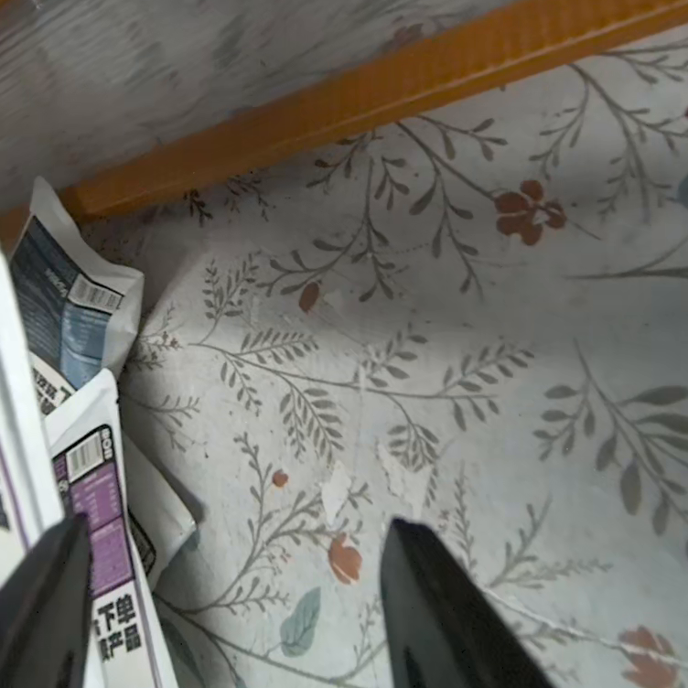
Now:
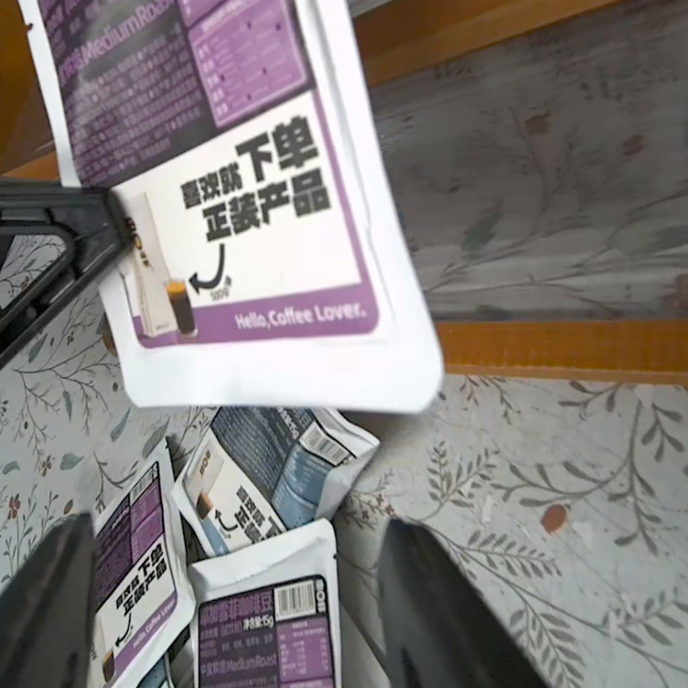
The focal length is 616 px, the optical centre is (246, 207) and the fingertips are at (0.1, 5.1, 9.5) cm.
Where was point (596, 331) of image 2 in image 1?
[316, 93]
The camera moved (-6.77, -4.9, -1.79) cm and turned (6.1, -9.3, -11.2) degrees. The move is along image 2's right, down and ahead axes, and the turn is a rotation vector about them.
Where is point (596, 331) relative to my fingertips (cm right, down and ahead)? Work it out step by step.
Same point in image 1: (316, 93)
Lens distortion: small
Without the rotation = (316, 93) rotated by (-6.1, 9.3, 11.2) degrees = (433, 183)
Shift in x = 433 - 596 = -163 px
Pixels from centre = 433 - 246 = 187 px
Depth = (focal length * move right - pixels from centre * move ahead) / shift = (616 * (-6.77) - 187 * (-1.79)) / (-163) = (-4170.32 - (-334.73)) / (-163) = -3835.59 / (-163) = 23.5 cm
Right of the camera: about 13.4 cm
Down from the camera: about 4.4 cm
From the fingertips = (right, down, depth) - fingertips = (13.4, 4.4, 23.5) - (0.1, 5.1, 9.5) = (13.3, -0.7, 14.0) cm
Between the fingers? no
